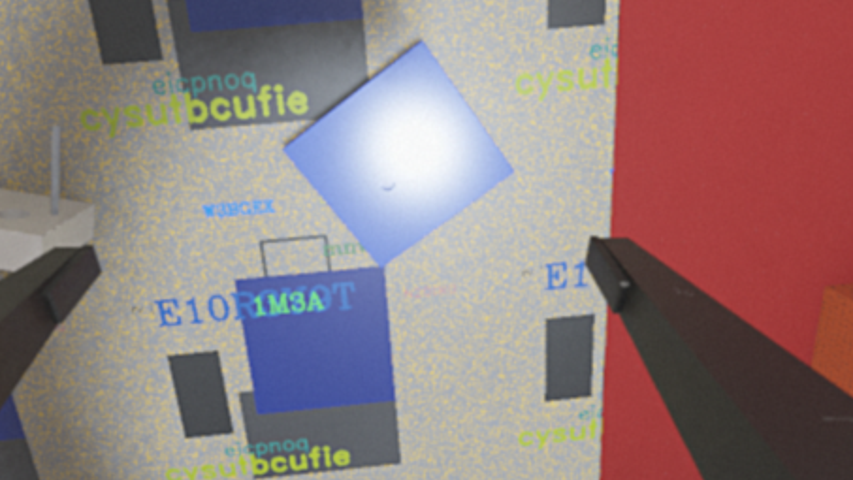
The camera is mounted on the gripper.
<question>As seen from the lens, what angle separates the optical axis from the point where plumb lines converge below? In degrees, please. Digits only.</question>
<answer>22</answer>
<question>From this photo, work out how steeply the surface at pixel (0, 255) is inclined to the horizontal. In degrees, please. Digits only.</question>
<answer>0</answer>
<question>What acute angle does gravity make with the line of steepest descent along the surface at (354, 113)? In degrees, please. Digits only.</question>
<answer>90</answer>
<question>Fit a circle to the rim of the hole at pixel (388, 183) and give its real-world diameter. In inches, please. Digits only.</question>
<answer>0.4</answer>
